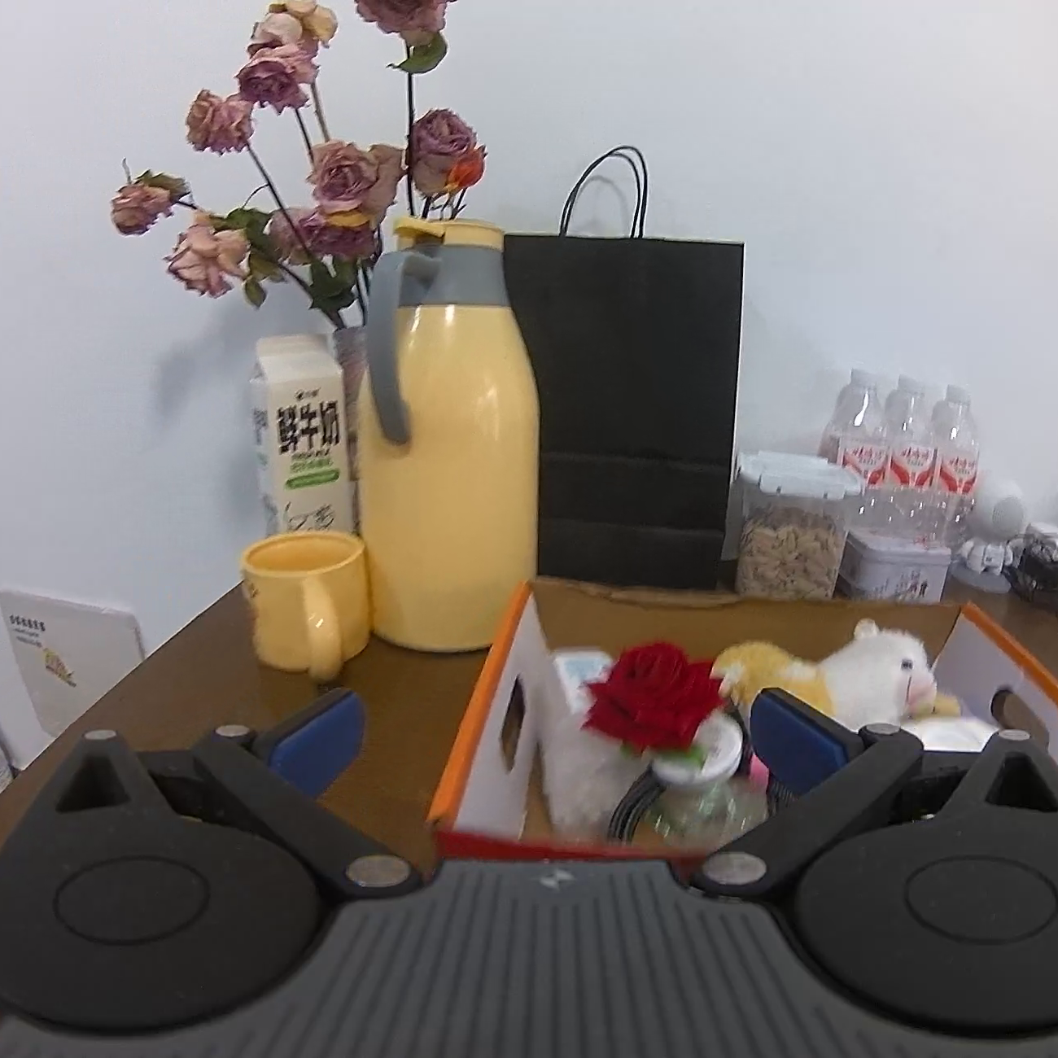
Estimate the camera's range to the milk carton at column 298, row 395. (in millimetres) 469 millimetres
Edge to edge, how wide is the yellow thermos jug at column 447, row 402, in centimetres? 12.9 centimetres
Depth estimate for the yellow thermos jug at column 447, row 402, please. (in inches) 15.2 inches
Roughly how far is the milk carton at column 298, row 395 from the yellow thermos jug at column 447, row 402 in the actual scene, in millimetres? 171 millimetres
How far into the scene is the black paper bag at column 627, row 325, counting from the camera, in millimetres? 498 millimetres
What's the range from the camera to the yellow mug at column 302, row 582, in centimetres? 37.3 centimetres
